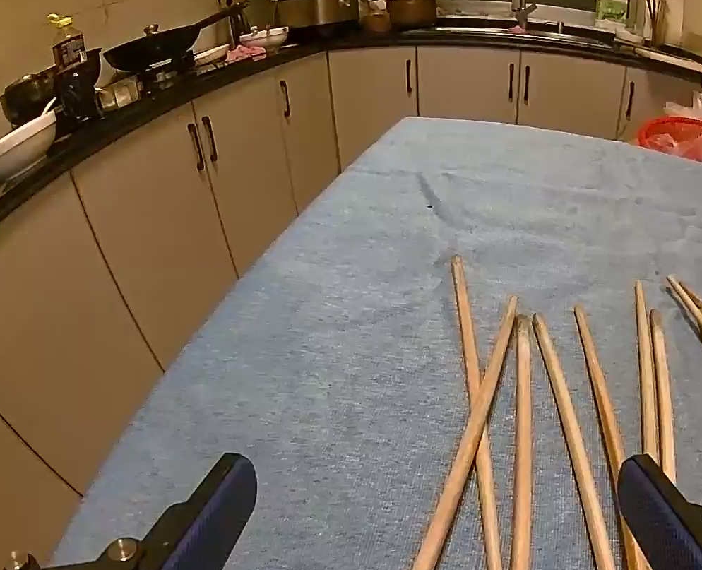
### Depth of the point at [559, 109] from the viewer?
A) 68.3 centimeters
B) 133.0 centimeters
B

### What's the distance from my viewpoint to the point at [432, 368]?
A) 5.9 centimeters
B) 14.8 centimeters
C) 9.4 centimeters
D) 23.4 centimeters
D

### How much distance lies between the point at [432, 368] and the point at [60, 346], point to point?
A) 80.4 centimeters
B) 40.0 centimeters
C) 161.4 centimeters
A

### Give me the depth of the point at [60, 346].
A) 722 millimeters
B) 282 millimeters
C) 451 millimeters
A

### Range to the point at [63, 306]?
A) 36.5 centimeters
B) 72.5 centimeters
B

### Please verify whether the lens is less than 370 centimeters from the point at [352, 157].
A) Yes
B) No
A

